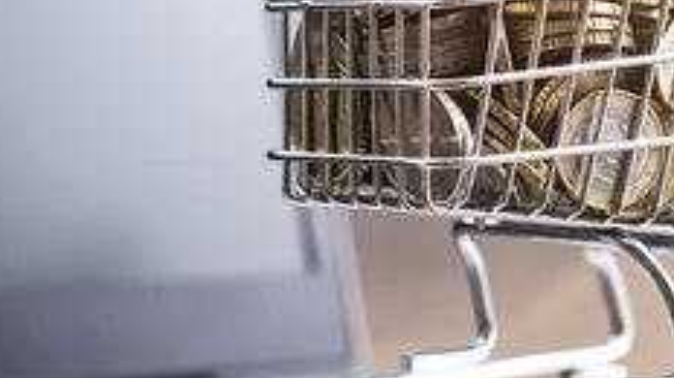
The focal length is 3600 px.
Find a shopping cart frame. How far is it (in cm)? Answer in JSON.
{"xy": [637, 239], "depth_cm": 68.5}
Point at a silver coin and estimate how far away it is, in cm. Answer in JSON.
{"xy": [425, 146], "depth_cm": 64.7}
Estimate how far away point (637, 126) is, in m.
0.666
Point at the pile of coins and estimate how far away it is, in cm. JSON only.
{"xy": [562, 85], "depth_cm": 65.8}
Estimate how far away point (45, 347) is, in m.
0.842
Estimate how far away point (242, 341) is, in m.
0.875
